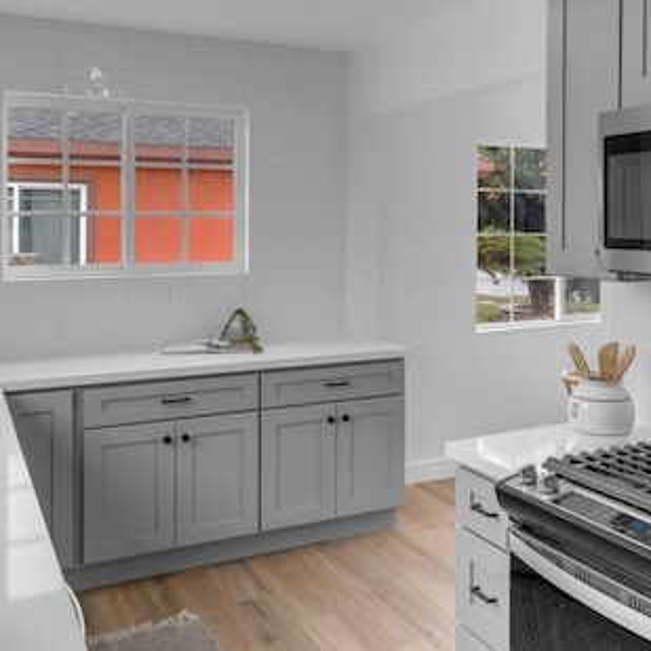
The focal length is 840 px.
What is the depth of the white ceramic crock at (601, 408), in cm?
231.1
